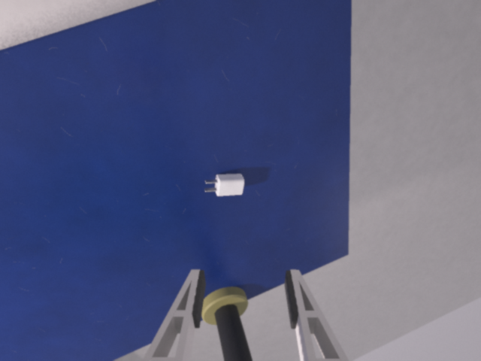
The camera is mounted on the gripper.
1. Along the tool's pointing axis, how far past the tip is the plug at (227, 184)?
approximately 18.8cm
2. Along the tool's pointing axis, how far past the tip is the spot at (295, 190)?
approximately 24.2cm
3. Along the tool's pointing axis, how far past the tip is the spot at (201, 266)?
approximately 19.8cm
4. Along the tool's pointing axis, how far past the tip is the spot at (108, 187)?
approximately 16.3cm
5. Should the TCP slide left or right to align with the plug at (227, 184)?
left
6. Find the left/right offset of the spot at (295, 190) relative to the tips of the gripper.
7.9cm to the right
